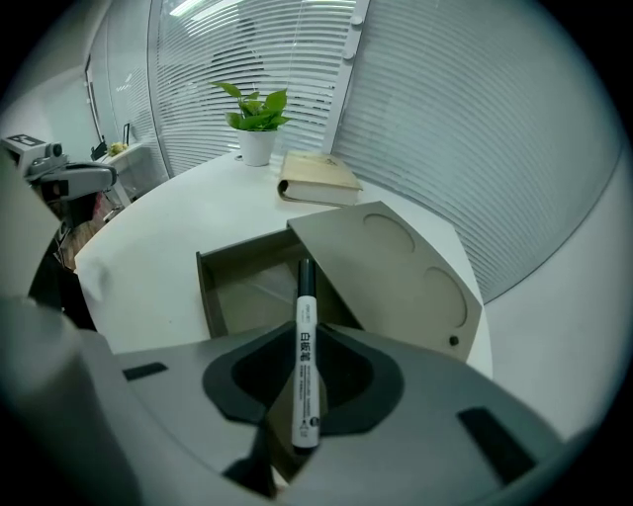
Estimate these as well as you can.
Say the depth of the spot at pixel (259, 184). 30.8 cm.
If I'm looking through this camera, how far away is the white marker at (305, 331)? 10.9 cm.
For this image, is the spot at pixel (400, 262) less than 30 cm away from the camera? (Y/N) Y.
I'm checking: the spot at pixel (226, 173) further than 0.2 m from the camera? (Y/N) Y.
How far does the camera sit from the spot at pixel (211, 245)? 18.6 cm.
